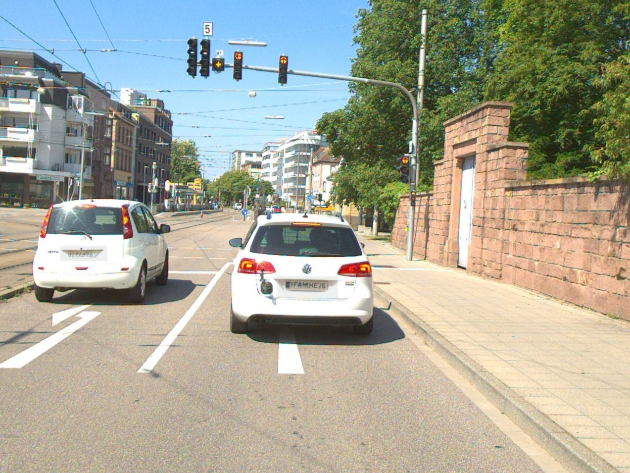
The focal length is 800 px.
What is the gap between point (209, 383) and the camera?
7.07 meters

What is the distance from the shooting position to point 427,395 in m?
6.83

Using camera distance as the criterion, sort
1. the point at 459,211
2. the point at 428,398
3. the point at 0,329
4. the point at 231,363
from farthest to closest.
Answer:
the point at 459,211 → the point at 0,329 → the point at 231,363 → the point at 428,398

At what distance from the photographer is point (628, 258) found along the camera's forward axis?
440 inches

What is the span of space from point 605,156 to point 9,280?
1011 cm

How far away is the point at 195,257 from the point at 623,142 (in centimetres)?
1375

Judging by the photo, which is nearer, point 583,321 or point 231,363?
point 231,363

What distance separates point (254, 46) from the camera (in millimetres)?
35009

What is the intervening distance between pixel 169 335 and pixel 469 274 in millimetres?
10759

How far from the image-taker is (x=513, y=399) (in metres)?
6.54

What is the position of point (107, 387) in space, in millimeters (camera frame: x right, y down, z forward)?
(-1762, 1220, 6772)

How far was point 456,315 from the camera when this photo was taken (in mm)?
11065

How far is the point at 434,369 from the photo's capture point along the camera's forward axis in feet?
25.9

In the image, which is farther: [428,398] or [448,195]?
[448,195]

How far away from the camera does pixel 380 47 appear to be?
3700 centimetres

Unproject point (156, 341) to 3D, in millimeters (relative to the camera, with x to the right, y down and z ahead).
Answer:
(-1846, 1154, 9286)

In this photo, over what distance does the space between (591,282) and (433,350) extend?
4640 millimetres

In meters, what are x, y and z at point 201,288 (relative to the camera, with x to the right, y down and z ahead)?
(-2.07, 0.90, 14.54)

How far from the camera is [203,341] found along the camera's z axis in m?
9.26

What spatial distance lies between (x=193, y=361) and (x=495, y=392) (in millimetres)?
3059

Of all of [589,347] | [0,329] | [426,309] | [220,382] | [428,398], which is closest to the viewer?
[428,398]

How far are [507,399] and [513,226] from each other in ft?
34.0
